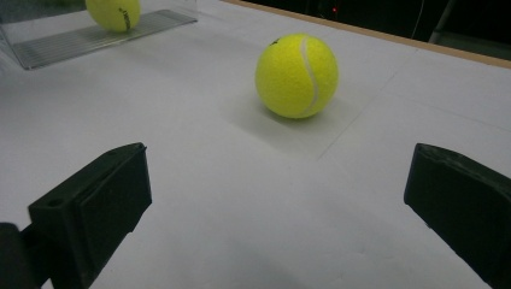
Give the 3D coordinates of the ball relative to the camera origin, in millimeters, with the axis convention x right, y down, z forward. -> [30, -49, 182]
